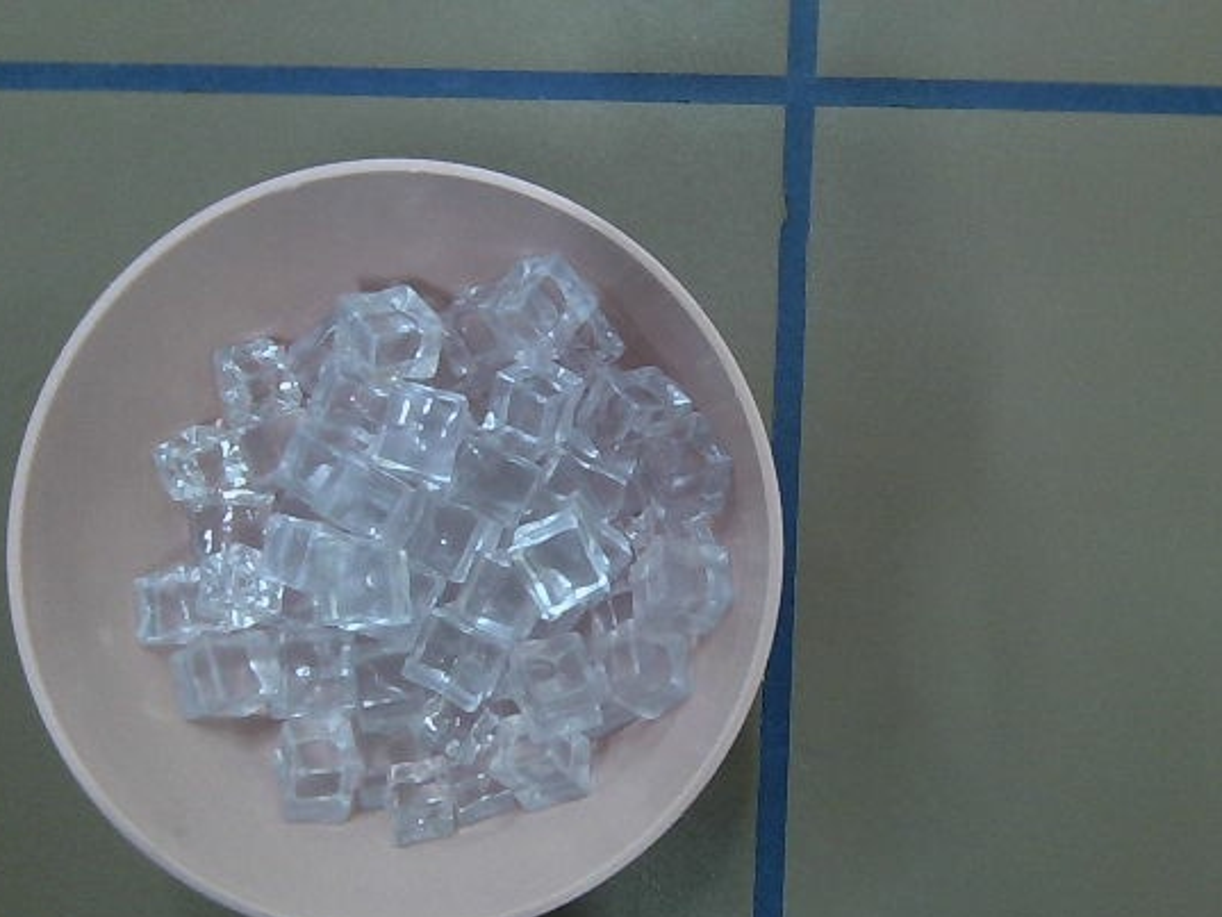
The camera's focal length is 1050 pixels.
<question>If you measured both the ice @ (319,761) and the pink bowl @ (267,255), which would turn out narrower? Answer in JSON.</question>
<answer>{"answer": "ice"}</answer>
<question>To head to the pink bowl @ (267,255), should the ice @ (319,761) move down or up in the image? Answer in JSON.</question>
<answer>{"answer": "up"}</answer>
